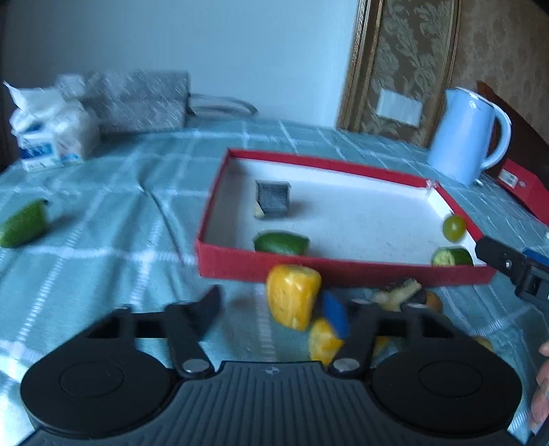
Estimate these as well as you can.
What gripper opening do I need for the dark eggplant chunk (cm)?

Around 3.2 centimetres, I'd say.

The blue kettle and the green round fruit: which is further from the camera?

It would be the blue kettle.

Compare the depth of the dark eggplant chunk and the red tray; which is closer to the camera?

The red tray, by the look of it.

